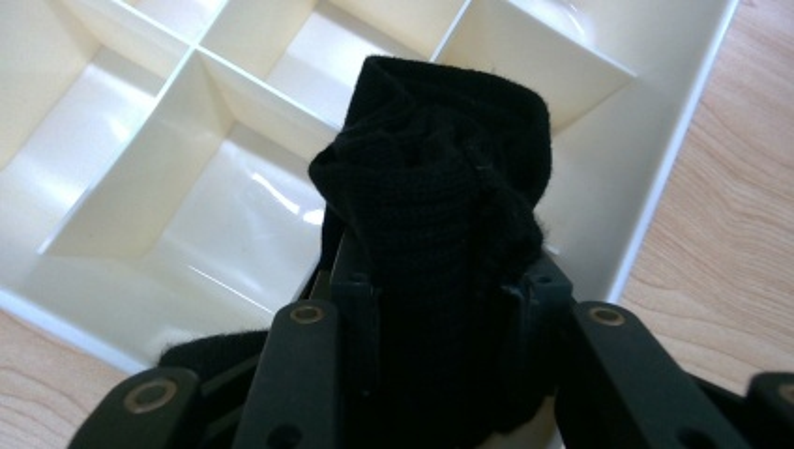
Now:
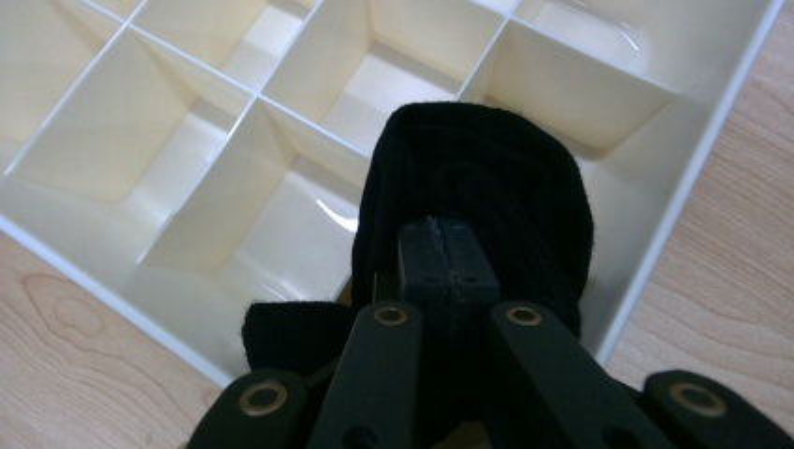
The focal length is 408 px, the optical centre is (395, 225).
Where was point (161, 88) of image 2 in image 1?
[52, 29]
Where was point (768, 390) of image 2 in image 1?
[682, 347]
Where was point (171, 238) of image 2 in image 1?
[85, 220]
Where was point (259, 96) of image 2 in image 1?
[197, 47]
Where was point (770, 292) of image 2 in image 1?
[686, 263]
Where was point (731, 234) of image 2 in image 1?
[657, 211]
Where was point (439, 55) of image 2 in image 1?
[394, 19]
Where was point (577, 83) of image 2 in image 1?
[540, 59]
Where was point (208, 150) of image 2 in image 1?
[123, 113]
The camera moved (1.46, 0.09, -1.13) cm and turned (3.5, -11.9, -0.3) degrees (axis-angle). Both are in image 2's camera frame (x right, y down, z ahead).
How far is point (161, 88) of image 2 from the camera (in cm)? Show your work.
Match in image 1: (52, 29)
Lens distortion: small
Without the rotation = (52, 29) rotated by (-3.5, 11.9, 0.3) degrees = (183, 81)
Disparity in x = 183 - 161 = 22 px
Pixels from centre = 183 - 395 = -212 px
Depth = (focal length · move right - pixels from centre · move ahead) / disparity = (408 · 1.46 - (-212) · (-1.13)) / 22 = (595.68 - 239.56) / 22 = 356.12 / 22 = 16.2 cm
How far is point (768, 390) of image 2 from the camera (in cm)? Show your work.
Match in image 1: (682, 347)
Lens distortion: small
Without the rotation = (682, 347) rotated by (-3.5, 11.9, 0.3) degrees = (842, 405)
Disparity in x = 842 - 768 = 74 px
Pixels from centre = 842 - 395 = 447 px
Depth = (focal length · move right - pixels from centre · move ahead) / disparity = (408 · 1.46 - 447 · (-1.13)) / 74 = (595.68 - (-505.11)) / 74 = 1100.79 / 74 = 14.9 cm
